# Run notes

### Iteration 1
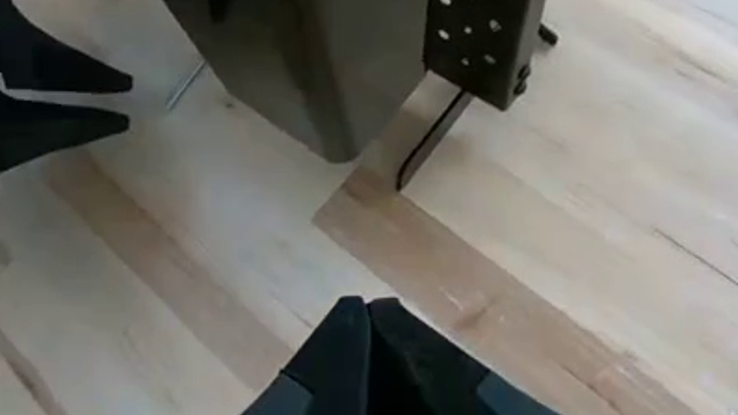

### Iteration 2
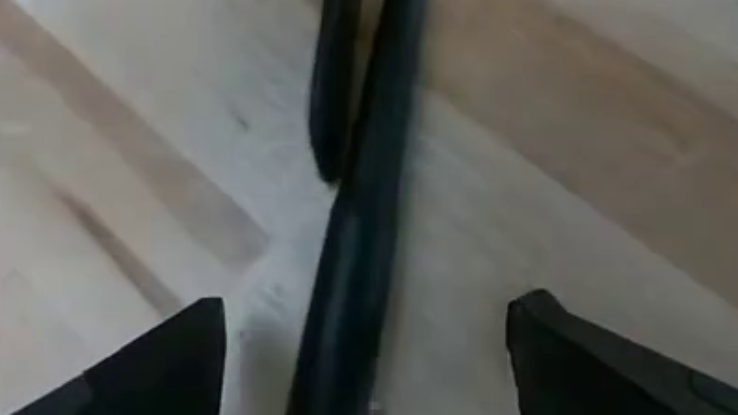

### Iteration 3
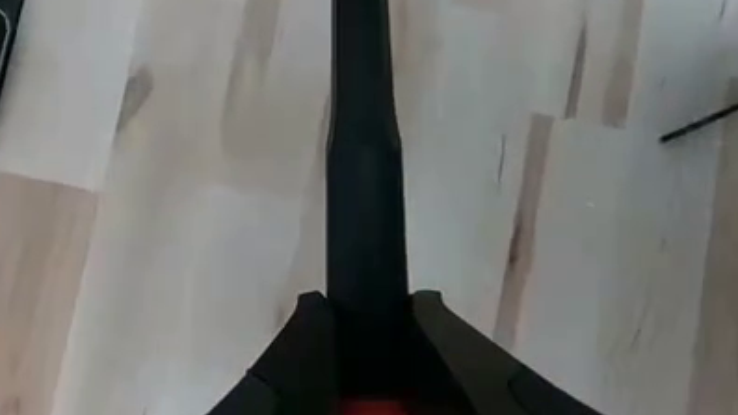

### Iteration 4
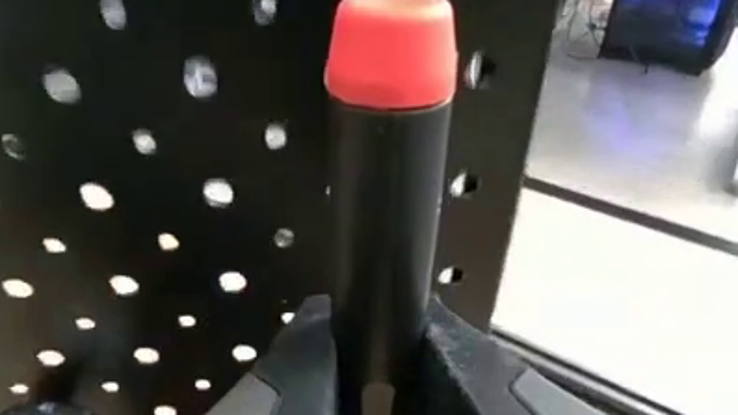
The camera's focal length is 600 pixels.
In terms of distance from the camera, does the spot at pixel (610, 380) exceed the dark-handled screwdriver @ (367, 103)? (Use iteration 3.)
Yes.
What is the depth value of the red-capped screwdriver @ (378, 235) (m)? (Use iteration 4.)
0.078 m.
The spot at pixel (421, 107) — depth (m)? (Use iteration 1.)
0.347 m.
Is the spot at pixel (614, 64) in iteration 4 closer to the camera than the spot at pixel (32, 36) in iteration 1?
No.
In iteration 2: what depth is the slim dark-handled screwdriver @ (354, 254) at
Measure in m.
0.110 m.
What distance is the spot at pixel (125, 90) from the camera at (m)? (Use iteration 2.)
0.132 m.
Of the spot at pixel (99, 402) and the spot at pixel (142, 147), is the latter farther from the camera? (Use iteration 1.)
Yes.
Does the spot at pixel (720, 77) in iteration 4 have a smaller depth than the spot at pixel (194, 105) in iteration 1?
No.
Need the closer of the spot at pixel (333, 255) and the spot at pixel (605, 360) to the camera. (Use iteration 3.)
The spot at pixel (333, 255).
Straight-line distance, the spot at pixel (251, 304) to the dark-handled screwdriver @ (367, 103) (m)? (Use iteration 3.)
0.166 m.
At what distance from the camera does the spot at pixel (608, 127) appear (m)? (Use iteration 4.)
2.534 m.
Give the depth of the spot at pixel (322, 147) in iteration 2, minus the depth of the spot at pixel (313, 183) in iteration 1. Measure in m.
-0.219 m.
